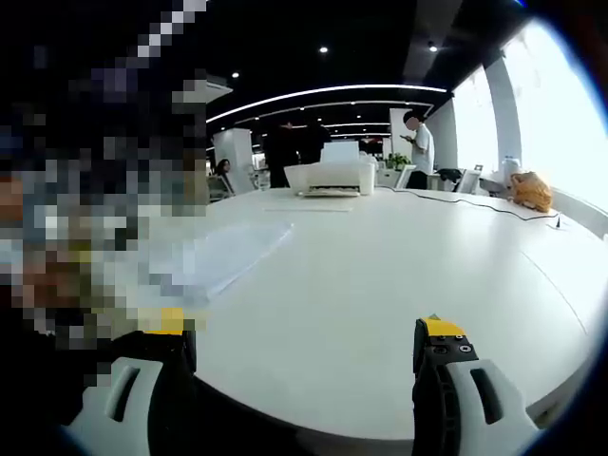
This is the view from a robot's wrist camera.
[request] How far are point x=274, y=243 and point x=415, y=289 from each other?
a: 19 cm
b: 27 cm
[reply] b
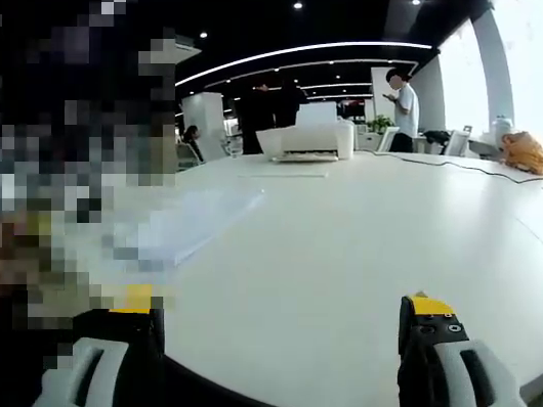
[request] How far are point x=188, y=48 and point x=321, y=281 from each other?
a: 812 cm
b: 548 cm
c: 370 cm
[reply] c
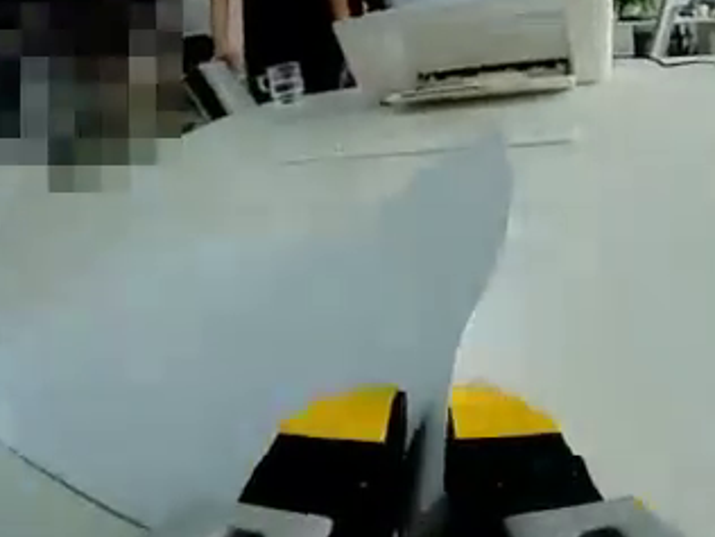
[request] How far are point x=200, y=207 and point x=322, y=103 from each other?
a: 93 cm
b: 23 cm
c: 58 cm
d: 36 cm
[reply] c
